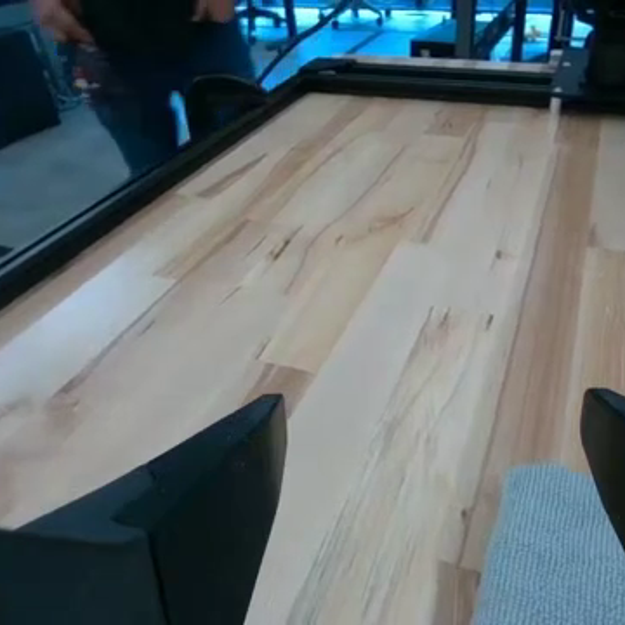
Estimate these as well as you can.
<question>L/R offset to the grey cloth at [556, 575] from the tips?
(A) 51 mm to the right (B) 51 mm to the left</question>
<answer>A</answer>
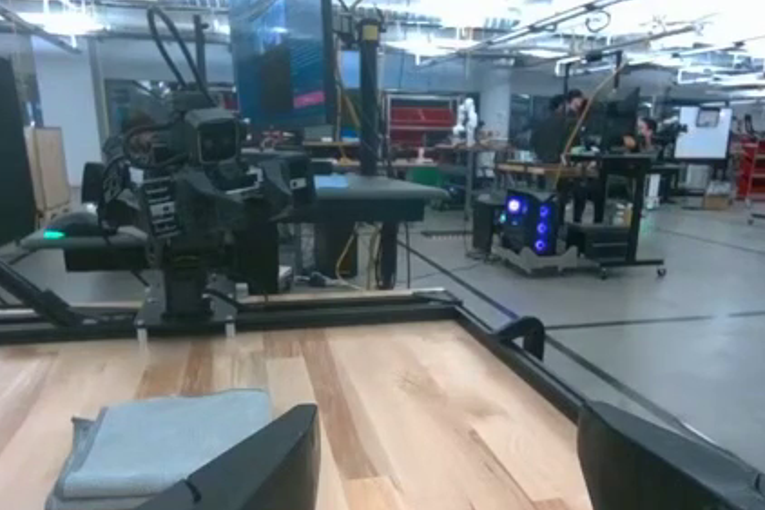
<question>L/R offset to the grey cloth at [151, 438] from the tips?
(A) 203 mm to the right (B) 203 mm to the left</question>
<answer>B</answer>
